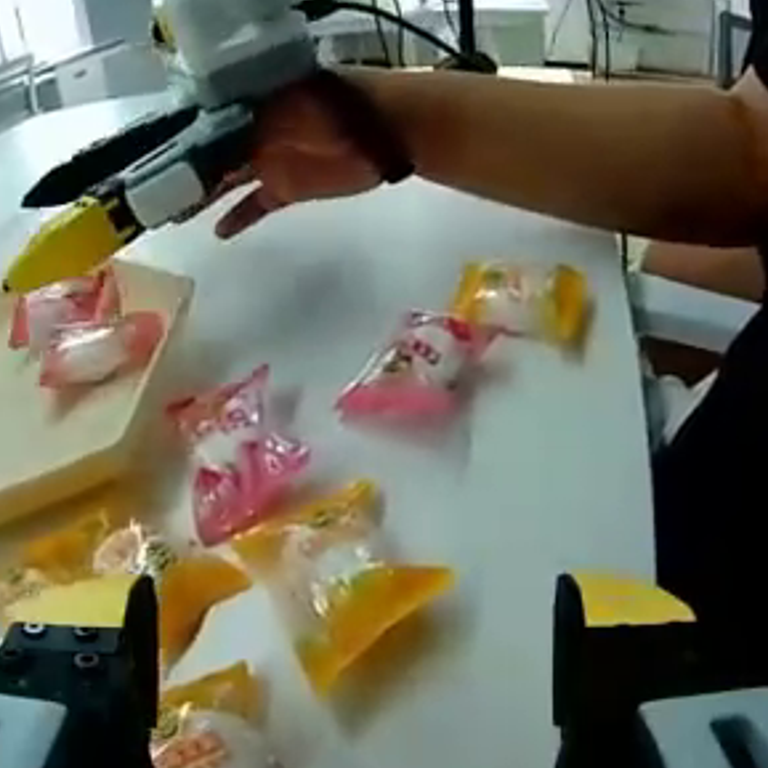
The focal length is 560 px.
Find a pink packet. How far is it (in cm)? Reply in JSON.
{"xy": [410, 378], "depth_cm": 21.8}
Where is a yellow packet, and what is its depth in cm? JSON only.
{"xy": [216, 710], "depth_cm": 12.0}
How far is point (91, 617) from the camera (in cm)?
8.1
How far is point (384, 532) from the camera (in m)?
0.183
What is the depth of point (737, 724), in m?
0.046
